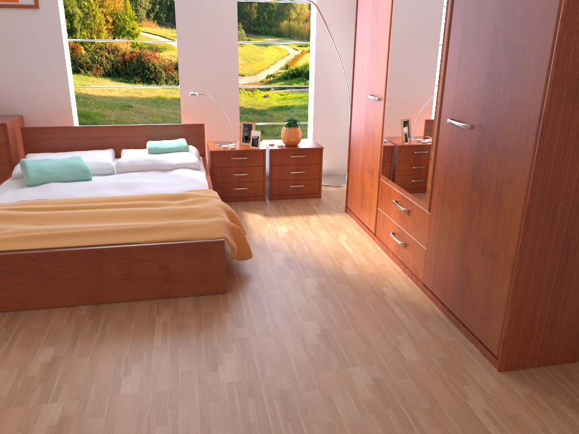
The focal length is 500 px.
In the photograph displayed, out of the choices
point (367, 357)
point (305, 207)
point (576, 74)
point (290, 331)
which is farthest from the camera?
point (305, 207)

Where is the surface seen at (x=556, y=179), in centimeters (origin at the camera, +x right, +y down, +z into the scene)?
(93, -13, 175)

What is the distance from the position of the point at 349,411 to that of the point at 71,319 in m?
1.36

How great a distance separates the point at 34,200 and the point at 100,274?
83 centimetres

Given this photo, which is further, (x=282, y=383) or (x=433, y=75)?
(x=433, y=75)

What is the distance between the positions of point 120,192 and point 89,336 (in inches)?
49.1

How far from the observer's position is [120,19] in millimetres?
5904

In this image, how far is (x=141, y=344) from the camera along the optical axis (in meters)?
2.15

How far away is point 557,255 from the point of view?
1.86 meters

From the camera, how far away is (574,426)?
172cm

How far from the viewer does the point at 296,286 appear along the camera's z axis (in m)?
2.67

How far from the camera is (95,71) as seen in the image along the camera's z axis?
600cm

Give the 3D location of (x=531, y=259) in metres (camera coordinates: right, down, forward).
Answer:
(0.89, 0.16, 1.84)

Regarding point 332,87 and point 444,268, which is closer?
point 444,268

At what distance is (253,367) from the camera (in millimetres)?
2005

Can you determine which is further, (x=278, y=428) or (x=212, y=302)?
(x=212, y=302)

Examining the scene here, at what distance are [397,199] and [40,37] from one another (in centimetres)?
311

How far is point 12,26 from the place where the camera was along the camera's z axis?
392 centimetres

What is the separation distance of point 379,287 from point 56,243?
1629 millimetres

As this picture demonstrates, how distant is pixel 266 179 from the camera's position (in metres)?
4.02

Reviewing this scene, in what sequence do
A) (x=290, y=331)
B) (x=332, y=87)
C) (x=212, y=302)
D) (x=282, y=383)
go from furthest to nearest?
(x=332, y=87), (x=212, y=302), (x=290, y=331), (x=282, y=383)

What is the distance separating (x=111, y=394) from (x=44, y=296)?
803 millimetres

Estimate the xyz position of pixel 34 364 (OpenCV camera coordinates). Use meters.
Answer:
(-1.02, 0.59, 2.00)
